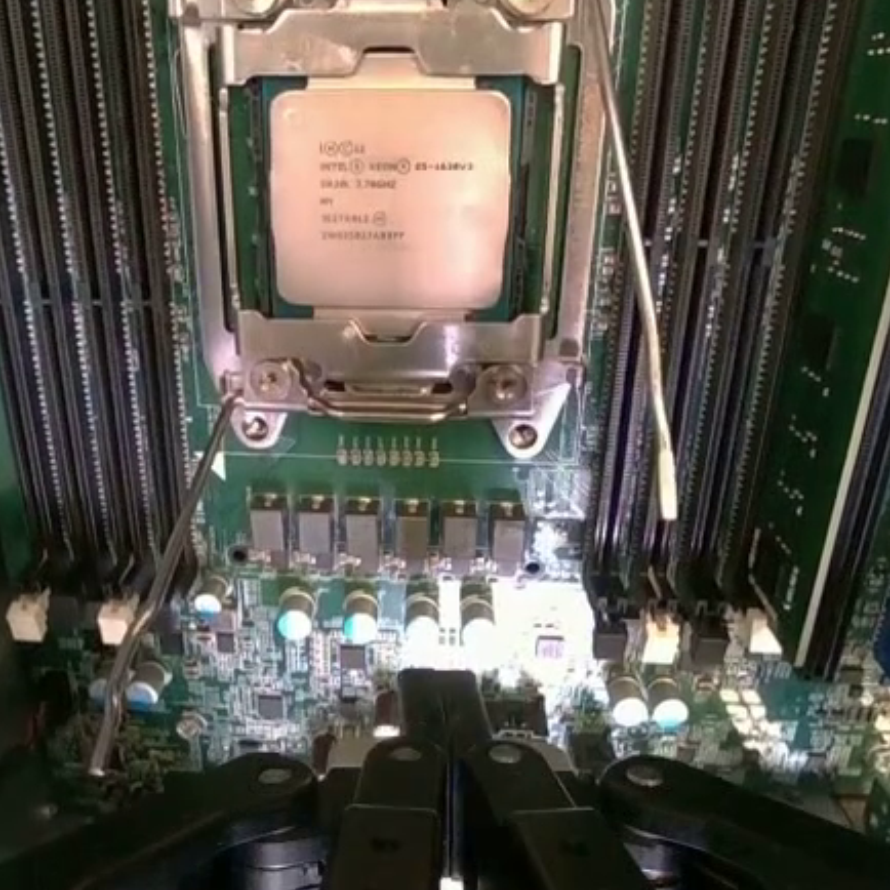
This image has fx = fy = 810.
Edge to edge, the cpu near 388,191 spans 43 mm.
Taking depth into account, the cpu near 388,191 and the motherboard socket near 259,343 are 38 mm apart.
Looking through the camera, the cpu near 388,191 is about 145 mm away.
